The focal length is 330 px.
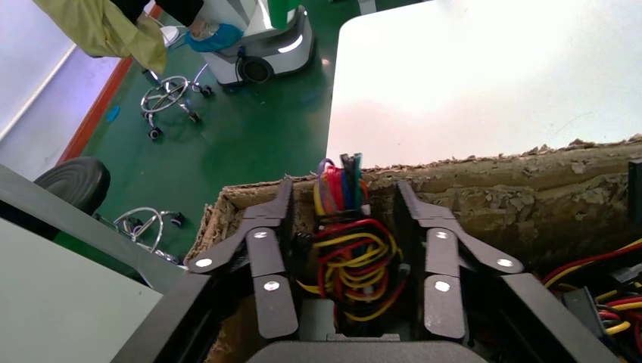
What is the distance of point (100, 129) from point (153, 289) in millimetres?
2333

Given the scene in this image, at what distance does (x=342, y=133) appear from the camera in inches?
23.59

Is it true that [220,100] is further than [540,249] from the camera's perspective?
Yes

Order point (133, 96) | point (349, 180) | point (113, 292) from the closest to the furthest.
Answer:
1. point (349, 180)
2. point (113, 292)
3. point (133, 96)

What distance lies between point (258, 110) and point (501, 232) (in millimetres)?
1940

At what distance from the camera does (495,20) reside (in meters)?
0.665

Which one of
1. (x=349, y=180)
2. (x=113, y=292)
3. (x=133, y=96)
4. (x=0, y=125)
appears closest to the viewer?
(x=349, y=180)

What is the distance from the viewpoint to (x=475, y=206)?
0.175m

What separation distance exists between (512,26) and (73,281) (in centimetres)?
86.9

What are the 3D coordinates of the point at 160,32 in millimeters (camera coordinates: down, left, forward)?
(-793, 843, 1701)

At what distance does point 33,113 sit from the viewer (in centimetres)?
209.3

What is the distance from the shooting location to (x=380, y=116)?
59.7cm

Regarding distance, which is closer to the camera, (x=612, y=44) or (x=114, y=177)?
(x=612, y=44)

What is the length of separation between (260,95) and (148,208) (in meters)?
0.933

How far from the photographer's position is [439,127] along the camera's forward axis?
1.799 ft

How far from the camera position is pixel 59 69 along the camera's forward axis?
226.6cm

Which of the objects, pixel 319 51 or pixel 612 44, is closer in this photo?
pixel 612 44

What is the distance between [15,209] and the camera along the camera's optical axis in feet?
1.498

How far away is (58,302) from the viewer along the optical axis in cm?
43.4

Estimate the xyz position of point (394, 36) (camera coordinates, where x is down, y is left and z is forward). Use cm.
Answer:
(-32.9, -15.8, 72.6)

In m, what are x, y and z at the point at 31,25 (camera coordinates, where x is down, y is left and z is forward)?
(-1.030, 1.877, 2.109)

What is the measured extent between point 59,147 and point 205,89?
42.72 inches

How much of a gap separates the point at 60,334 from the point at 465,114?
2.198 feet
